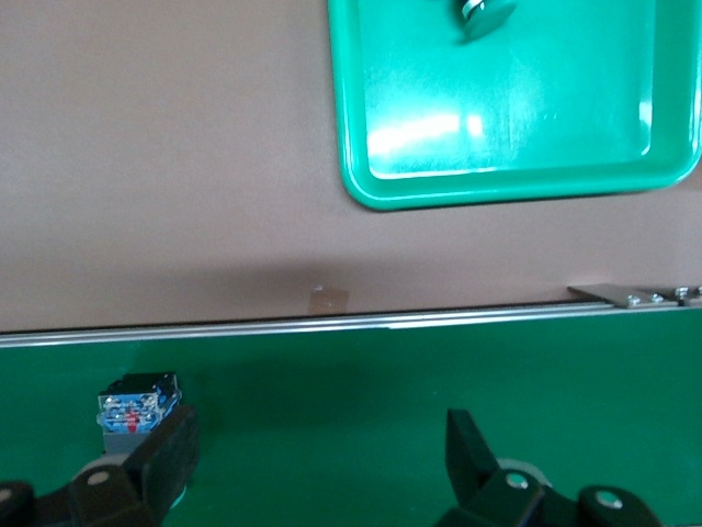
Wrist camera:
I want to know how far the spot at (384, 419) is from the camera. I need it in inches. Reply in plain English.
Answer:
The z-distance from the camera to the spot at (384, 419) is 10.6 inches.
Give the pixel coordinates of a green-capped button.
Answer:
(489, 17)
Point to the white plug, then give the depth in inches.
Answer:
This photo doesn't show any white plug.
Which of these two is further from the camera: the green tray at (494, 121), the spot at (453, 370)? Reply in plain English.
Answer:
Of the green tray at (494, 121) and the spot at (453, 370), the one with the larger depth is the green tray at (494, 121).
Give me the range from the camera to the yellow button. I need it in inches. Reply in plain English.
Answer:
I don't see any yellow button in this image.
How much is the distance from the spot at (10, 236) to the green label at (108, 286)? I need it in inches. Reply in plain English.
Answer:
The camera can't see the green label from here.
